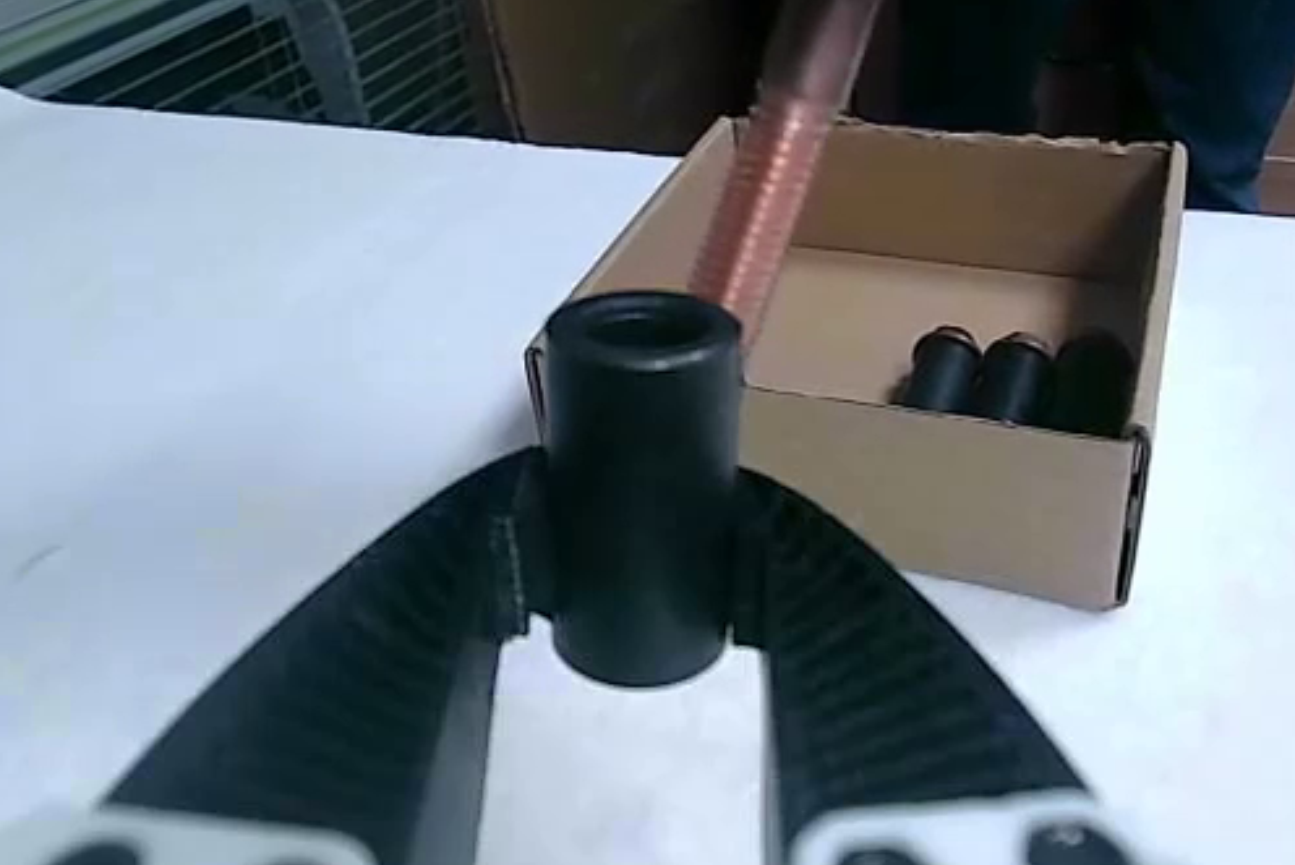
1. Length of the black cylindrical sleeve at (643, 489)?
43mm
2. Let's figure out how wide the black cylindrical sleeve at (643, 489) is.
20mm
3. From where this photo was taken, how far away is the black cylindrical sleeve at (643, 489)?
119mm
